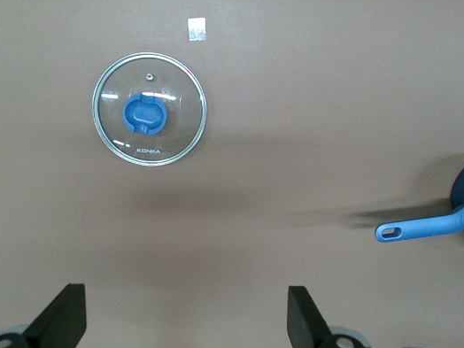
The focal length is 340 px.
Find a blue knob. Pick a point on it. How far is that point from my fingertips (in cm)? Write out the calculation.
Where the fingertips would meet: at (188, 292), depth ≈ 16.4 cm
Blue knob: at (145, 116), depth ≈ 47.5 cm
Ahead = object depth - fingertip depth = 47.5 - 16.4 = 31.1 cm
Right of the fingertips ≈ -7.9 cm
Down from the fingertips ≈ -12.6 cm
Total distance = sqrt(ahead^2 + right^2 + down^2) = sqrt(31.1^2 + (-7.9)^2 + (-12.6)^2) = 34.5 cm
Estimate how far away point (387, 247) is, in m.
0.60
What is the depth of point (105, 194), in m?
0.56
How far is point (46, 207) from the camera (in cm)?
55.8
